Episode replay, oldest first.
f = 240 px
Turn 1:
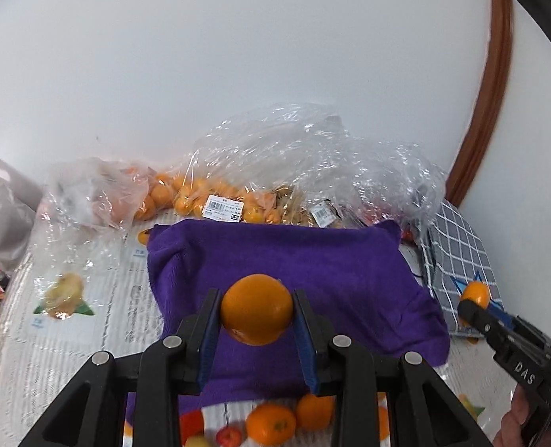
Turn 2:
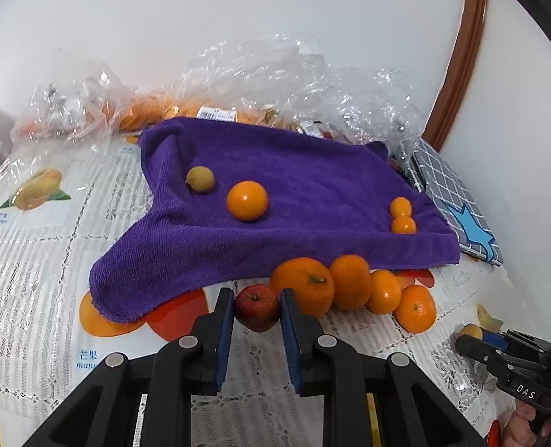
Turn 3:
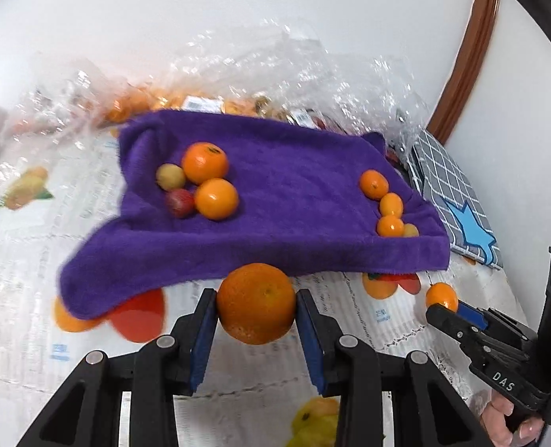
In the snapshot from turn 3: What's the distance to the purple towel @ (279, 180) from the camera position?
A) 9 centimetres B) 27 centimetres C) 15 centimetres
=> B
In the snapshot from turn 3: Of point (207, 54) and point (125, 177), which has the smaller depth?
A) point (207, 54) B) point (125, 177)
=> B
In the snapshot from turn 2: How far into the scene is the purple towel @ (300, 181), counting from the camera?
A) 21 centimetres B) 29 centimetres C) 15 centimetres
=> B
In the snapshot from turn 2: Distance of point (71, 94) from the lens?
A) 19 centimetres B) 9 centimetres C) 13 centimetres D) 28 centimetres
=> A
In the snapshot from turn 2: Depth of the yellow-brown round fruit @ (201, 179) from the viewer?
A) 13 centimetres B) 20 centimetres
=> B
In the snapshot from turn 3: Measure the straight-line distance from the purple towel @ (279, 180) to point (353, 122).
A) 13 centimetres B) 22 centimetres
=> B
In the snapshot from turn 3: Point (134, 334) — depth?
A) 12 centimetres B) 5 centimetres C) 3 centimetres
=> A
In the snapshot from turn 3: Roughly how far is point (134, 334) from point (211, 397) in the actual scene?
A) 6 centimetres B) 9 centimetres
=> A
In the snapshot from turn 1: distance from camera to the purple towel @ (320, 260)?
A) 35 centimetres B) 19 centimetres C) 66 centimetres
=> A
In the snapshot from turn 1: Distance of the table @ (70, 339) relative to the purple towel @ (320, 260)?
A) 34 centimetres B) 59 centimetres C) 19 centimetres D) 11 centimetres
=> A
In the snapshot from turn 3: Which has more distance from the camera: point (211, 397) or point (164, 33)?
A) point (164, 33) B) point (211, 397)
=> A
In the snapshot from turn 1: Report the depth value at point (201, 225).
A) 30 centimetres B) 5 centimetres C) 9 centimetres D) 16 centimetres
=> A
